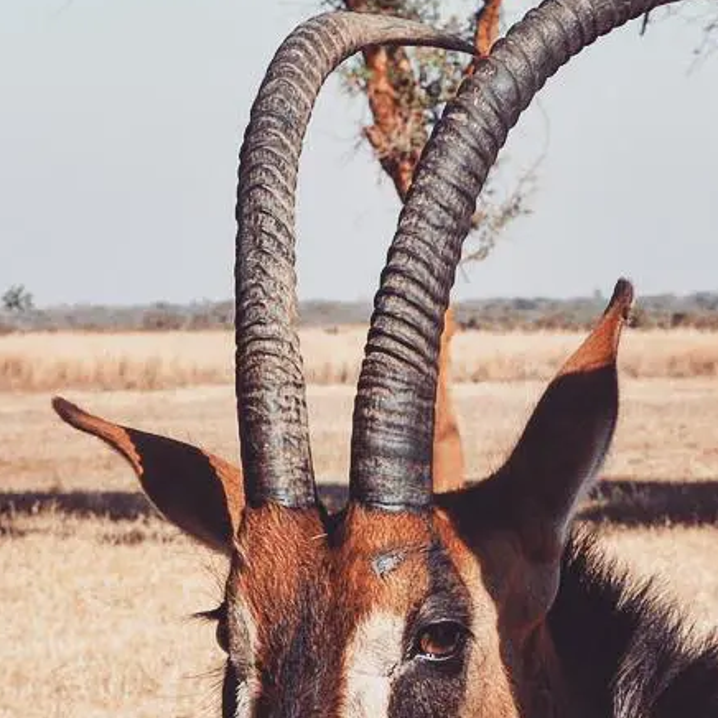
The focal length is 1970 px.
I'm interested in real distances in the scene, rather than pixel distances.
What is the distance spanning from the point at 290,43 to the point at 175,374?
49.5 meters

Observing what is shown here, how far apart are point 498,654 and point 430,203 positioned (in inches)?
23.3

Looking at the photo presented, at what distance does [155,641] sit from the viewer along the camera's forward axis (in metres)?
12.1

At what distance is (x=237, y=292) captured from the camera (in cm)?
273

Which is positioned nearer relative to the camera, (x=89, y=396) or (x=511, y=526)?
(x=511, y=526)

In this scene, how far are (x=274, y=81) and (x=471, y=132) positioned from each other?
38 cm

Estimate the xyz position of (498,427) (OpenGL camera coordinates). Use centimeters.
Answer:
(223, -110, -3172)

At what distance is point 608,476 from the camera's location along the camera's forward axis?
74.4 ft

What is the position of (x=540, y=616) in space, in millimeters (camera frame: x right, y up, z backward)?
(242, -343, -2622)

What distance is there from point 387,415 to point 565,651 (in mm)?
605

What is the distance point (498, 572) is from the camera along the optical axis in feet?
8.36

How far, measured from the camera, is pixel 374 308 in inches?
103

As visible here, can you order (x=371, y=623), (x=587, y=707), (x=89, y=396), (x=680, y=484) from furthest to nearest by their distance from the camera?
(x=89, y=396), (x=680, y=484), (x=587, y=707), (x=371, y=623)

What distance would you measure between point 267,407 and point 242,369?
9 cm

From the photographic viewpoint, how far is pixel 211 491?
2.88 metres

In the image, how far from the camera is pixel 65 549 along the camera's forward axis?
647 inches

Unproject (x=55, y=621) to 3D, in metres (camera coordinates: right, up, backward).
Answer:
(-1.98, -1.71, -12.79)

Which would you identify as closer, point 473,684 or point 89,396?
point 473,684

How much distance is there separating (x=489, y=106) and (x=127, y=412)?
117 feet

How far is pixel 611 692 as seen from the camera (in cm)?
296

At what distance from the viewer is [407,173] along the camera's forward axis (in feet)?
55.9

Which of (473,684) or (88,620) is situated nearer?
(473,684)

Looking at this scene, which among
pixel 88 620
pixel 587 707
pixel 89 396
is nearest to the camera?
pixel 587 707
